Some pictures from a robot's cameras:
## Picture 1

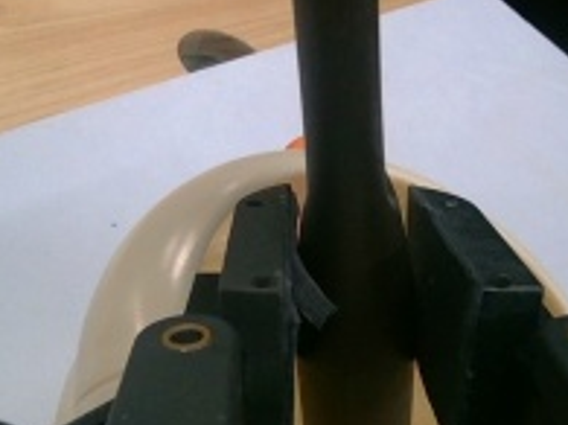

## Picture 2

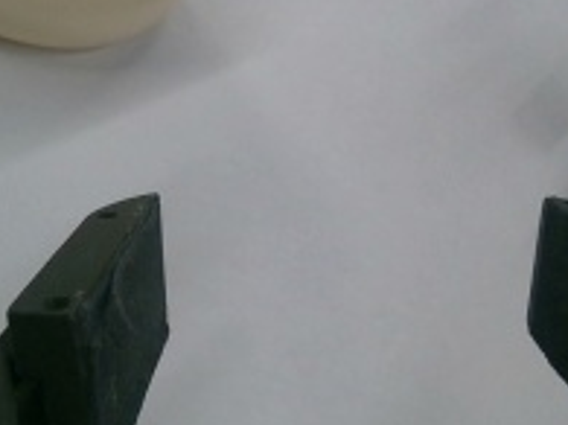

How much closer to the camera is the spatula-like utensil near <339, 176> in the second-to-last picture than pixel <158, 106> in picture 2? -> 5 in
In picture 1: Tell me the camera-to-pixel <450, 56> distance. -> approx. 15 in
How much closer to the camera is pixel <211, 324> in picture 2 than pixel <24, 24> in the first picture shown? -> 4 in
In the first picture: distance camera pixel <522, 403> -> approx. 3 in
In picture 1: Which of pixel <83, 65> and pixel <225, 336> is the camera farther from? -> pixel <83, 65>
